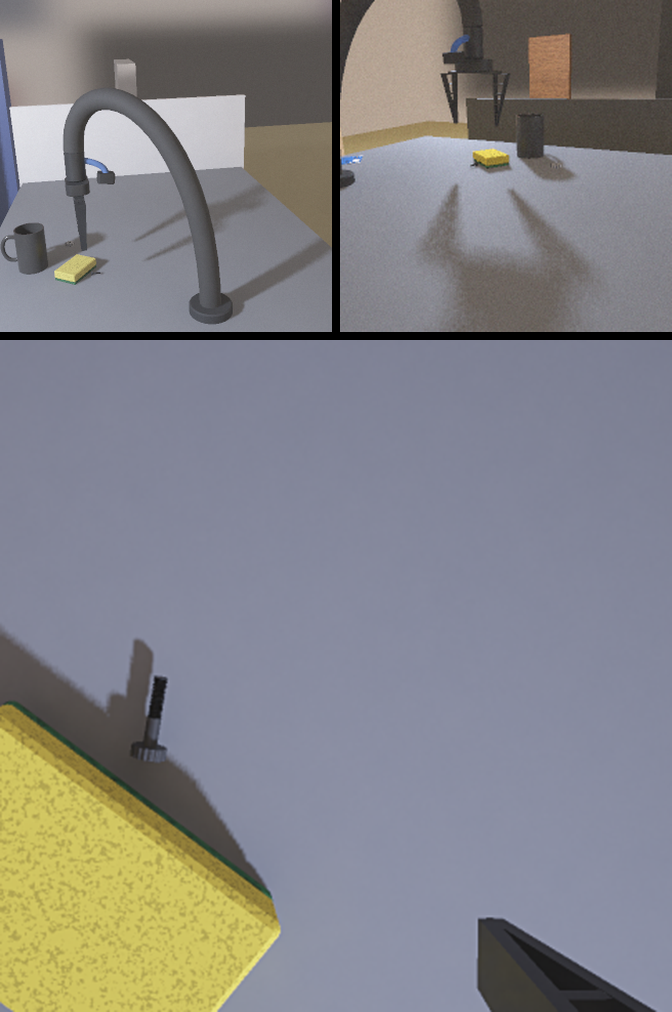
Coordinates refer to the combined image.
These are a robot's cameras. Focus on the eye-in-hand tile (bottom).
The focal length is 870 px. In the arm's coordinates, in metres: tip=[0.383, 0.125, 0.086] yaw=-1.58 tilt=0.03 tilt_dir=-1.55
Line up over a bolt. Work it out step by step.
Bolt: pixel (153, 725)
Where the gripper would land: (169, 804)
Error right in the picture ≈ -0.003 m
Error up in the picture ≈ 0.023 m
Picture right, in the arm's axes = (cos(yaw), sin(yaw)) = (cos(-1.58), sin(-1.58)) = (-0.009, -1.000)
Picture up, in the arm's axes = (-sin(yaw), cos(yaw)) = (1.000, -0.009)
Move = error right × picture right + error up × picture up = -0.003 × (-0.009, -1.000) + 0.023 × (1.000, -0.009) = (0.023, 0.003) m
Goal = tip + move = (0.383, 0.125) + (0.023, 0.003) = (0.406, 0.128) m
Distance to move = √(0.023² + 0.003²) = 0.023 m
Already lined up (within 0.02 m)? 0.023 ≥ 0.02, so no
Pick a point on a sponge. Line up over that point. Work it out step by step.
Sponge: pixel (72, 898)
Where the gripper would land: (169, 804)
Error right in the picture ≈ -0.024 m
Error up in the picture ≈ -0.016 m
Picture right, in the arm's axes = (cos(yaw), sin(yaw)) = (cos(-1.58), sin(-1.58)) = (-0.009, -1.000)
Picture up, in the arm's axes = (-sin(yaw), cos(yaw)) = (1.000, -0.009)
Move = error right × picture right + error up × picture up = -0.024 × (-0.009, -1.000) + (-0.016) × (1.000, -0.009) = (-0.016, 0.024) m
Goal = tip + move = (0.383, 0.125) + (-0.016, 0.024) = (0.367, 0.149) m
Distance to move = √((-0.016)² + 0.024²) = 0.029 m
Already lined up (within 0.02 m)? 0.029 ≥ 0.02, so no
